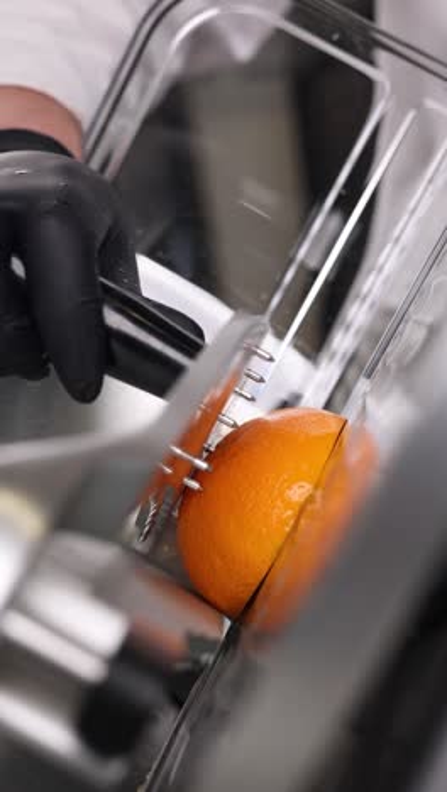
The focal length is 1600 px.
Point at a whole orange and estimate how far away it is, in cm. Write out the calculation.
Pixel: (253, 501)
Endpoints: (198, 591), (307, 410)
Size in pixels = √((307 − 198)² + (591 − 410)²) = 211 px
Actual size ≈ 7.3 cm
Distance = focal length × actual size / size in pixels = 1600 × 7.3 / 211 = 55.4 cm
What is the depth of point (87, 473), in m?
0.412
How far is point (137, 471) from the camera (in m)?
0.418
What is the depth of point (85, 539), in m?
0.413
